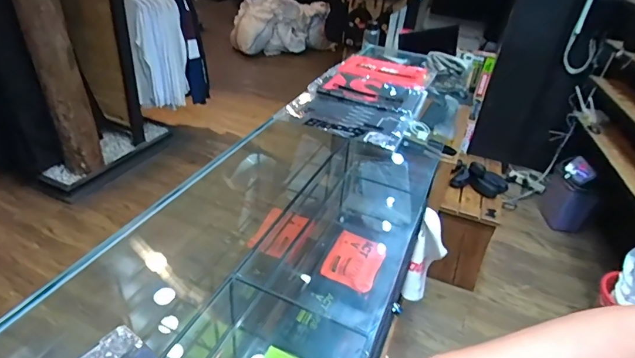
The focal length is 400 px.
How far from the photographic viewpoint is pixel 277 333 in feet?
4.63

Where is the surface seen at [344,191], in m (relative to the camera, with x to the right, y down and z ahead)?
(0.130, 0.060, 1.913)

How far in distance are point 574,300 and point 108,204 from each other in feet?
9.45

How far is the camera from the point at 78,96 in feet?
7.98

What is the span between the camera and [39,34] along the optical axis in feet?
7.12

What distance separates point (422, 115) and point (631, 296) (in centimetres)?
130.7

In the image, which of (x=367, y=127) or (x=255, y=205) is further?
(x=255, y=205)

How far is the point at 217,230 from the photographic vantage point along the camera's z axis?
253.3 cm

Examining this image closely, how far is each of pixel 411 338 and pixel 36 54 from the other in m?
2.58

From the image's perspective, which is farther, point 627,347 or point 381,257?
point 381,257

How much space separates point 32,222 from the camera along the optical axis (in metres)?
2.41

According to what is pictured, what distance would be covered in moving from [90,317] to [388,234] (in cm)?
139.3

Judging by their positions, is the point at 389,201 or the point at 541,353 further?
the point at 389,201

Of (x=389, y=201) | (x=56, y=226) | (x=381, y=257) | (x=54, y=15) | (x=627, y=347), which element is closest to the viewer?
(x=627, y=347)

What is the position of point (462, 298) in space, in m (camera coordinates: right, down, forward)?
(0.793, 0.652, 2.230)

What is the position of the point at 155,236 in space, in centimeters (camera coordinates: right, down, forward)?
(-103.4, 36.3, 256.0)

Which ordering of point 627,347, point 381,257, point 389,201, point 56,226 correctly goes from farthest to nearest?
point 56,226, point 389,201, point 381,257, point 627,347

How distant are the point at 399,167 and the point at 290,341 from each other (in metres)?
0.88

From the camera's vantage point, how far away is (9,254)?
2.20 metres

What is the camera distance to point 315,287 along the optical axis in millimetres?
1923

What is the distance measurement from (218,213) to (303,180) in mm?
863

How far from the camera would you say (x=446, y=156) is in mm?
1831

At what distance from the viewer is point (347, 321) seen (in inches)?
65.13
